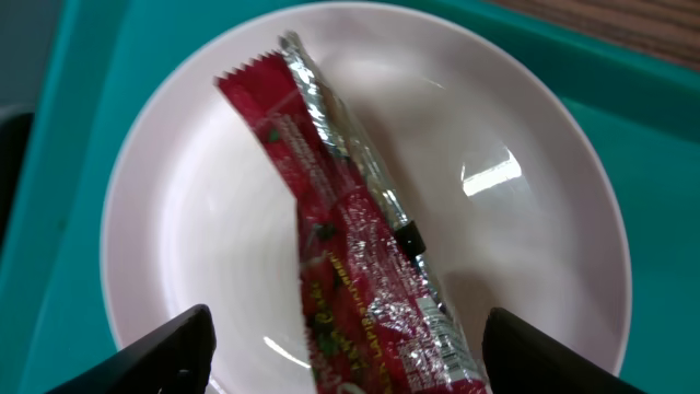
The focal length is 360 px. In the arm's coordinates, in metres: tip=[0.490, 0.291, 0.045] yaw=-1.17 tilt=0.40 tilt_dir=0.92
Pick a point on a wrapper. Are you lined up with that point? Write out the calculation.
Wrapper: pixel (387, 345)
Going straight down, the gripper lands at: (362, 292)
Gap right in the picture ≈ 0.009 m
Gap up in the picture ≈ -0.020 m
Picture right, in the arm's axes = (cos(yaw), sin(yaw)) = (cos(-1.17), sin(-1.17)) = (0.390, -0.921)
Picture up, in the arm's axes = (-sin(yaw), cos(yaw)) = (0.921, 0.390)
Move = gap right · picture right + gap up · picture up = 0.009 · (0.390, -0.921) + (-0.020) · (0.921, 0.390) = (-0.015, -0.016) m
Target = tip + move = (0.490, 0.291) + (-0.015, -0.016) = (0.475, 0.275) m
Distance to move = √((-0.015)² + (-0.016)²) = 0.022 m
Lined up (within 0.02 m)? 0.022 ≥ 0.02, so no
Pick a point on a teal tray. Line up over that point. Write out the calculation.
Teal tray: pixel (125, 39)
Going straight down, the gripper lands at: (362, 292)
Gap right in the picture ≈ -0.113 m
Gap up in the picture ≈ 0.099 m
Picture right, in the arm's axes = (cos(yaw), sin(yaw)) = (cos(-1.17), sin(-1.17)) = (0.390, -0.921)
Picture up, in the arm's axes = (-sin(yaw), cos(yaw)) = (0.921, 0.390)
Move = gap right · picture right + gap up · picture up = -0.113 · (0.390, -0.921) + 0.099 · (0.921, 0.390) = (0.047, 0.143) m
Target = tip + move = (0.490, 0.291) + (0.047, 0.143) = (0.537, 0.434) m
Distance to move = √(0.047² + 0.143²) = 0.151 m
Lined up before moving (within 0.02 m)? 0.151 ≥ 0.02, so no
